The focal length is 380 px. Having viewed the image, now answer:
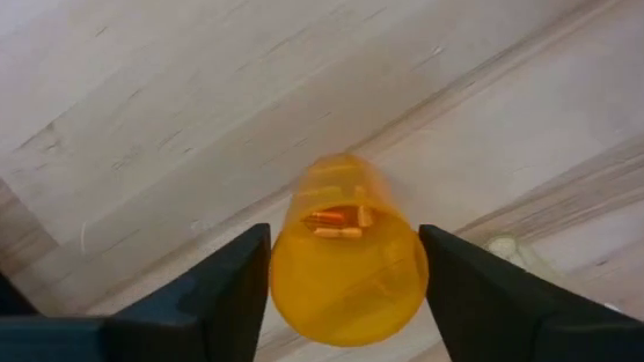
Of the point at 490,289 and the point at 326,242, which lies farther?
the point at 326,242

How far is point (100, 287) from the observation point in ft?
0.57

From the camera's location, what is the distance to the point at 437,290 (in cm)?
9.4

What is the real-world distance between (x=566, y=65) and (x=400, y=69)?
0.06 metres

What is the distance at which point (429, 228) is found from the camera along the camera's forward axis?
105 mm

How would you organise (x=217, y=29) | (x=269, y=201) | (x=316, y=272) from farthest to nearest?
(x=269, y=201), (x=217, y=29), (x=316, y=272)

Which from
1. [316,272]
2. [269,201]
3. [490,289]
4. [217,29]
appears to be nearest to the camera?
[490,289]

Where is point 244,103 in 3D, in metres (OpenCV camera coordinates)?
(-0.031, -0.031, 0.148)

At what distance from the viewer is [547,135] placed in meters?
0.15

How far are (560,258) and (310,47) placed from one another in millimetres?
140

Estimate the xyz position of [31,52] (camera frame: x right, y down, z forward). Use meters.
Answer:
(-0.115, -0.051, 0.143)

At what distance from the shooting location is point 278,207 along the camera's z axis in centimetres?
16.1

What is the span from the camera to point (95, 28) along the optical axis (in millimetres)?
140

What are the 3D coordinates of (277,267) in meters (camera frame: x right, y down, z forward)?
(-0.013, 0.025, 0.109)

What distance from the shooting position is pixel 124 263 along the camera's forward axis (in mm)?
170

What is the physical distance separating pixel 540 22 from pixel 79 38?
175mm

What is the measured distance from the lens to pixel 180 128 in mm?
151

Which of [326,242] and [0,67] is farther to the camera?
[0,67]

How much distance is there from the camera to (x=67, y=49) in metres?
0.14

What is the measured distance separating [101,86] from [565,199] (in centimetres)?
19.6

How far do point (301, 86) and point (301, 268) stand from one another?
0.237 ft

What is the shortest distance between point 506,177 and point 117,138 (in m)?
0.16

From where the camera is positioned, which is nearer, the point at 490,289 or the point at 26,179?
the point at 490,289
